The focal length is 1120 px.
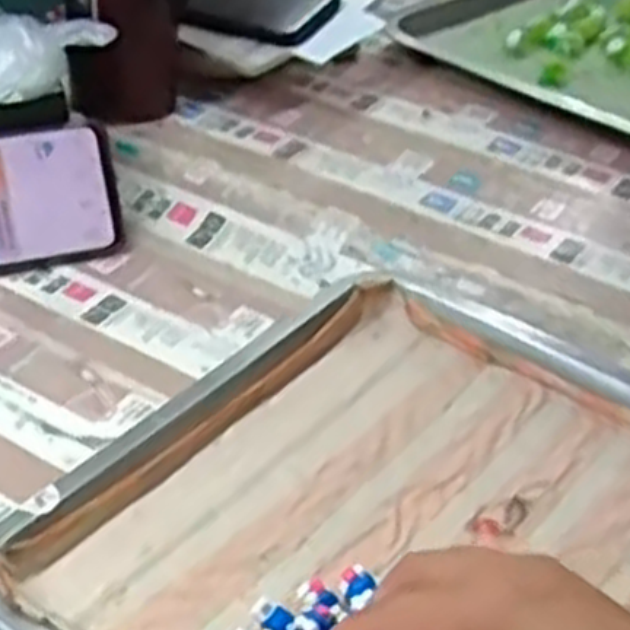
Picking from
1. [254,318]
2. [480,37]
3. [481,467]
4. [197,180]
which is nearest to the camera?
[481,467]

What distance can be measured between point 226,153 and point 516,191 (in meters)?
0.18

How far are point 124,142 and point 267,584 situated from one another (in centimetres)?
33.9

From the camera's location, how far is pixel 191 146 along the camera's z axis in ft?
2.31

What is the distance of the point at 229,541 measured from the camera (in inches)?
18.99

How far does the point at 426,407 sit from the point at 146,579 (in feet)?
0.58

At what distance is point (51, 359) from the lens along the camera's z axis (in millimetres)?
570

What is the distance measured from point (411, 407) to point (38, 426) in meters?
0.18

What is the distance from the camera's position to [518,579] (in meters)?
0.37

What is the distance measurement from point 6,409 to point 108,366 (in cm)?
5.8

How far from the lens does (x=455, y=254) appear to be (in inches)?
24.90

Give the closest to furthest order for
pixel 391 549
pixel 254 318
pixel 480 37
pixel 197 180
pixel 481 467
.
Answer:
pixel 391 549 → pixel 481 467 → pixel 254 318 → pixel 197 180 → pixel 480 37

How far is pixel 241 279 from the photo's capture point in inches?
25.20

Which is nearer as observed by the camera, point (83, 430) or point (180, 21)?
point (83, 430)

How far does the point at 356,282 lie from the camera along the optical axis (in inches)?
24.69

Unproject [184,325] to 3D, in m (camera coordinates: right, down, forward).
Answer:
(-0.070, 0.006, 0.603)

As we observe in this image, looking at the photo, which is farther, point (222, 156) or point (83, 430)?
point (222, 156)

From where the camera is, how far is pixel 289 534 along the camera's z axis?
490 mm

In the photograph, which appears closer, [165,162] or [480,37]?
[165,162]

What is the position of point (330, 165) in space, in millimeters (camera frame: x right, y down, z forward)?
(9, -91, 700)

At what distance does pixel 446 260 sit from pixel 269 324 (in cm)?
10.6

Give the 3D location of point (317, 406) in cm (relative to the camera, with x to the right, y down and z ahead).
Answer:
(0.1, 4.6, 56.0)

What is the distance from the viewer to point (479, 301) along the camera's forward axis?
0.61 m
